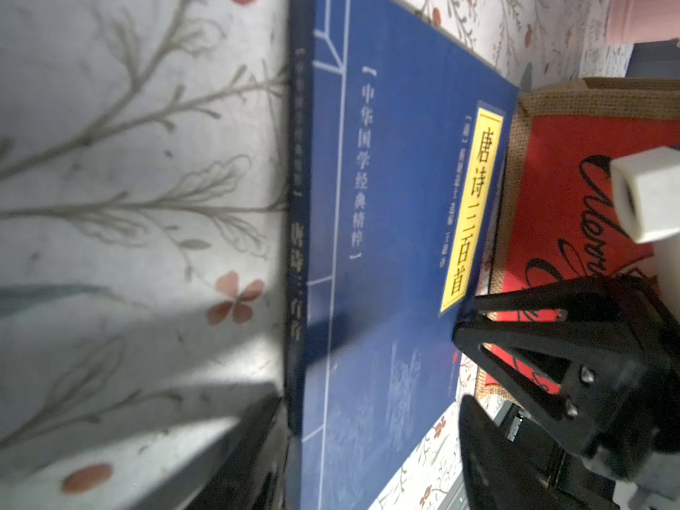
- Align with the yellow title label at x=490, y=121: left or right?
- Right for the yellow title label at x=490, y=121.
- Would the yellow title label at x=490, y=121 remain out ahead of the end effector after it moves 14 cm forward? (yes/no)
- no
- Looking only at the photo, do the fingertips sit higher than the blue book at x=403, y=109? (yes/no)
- No.
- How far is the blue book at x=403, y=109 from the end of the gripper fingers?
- 8.8 cm from the fingertips.
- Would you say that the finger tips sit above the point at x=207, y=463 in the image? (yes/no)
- Yes.
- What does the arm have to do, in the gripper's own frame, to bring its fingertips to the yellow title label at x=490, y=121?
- Shift 5.6 cm to the right, 6.9 cm up and 8.9 cm forward.
